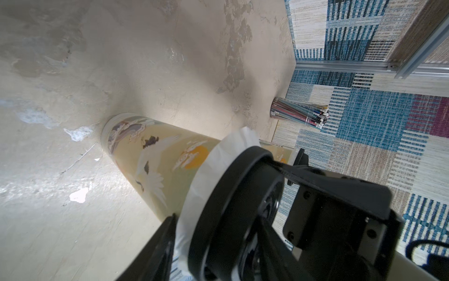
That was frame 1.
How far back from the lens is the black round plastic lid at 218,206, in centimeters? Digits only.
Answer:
7.5
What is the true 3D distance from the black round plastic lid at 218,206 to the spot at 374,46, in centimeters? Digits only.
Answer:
82.2
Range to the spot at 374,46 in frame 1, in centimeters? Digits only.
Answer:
56.6
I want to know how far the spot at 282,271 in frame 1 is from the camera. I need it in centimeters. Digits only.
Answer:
6.1
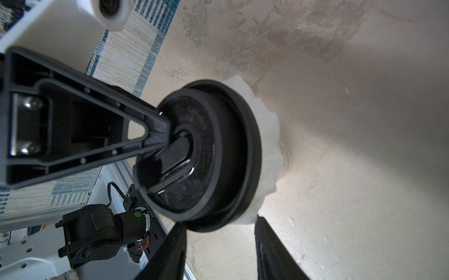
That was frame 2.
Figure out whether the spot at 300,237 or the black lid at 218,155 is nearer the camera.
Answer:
black lid at 218,155
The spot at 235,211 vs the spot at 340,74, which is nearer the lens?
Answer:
spot at 235,211
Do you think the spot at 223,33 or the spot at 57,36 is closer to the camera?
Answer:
spot at 57,36
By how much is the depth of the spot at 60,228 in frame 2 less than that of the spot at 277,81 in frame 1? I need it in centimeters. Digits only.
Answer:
30.1
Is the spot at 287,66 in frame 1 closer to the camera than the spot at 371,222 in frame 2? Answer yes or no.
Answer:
No
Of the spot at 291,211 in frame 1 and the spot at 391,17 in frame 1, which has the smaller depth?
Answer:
spot at 291,211 in frame 1
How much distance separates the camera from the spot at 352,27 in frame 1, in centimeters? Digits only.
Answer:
52.0
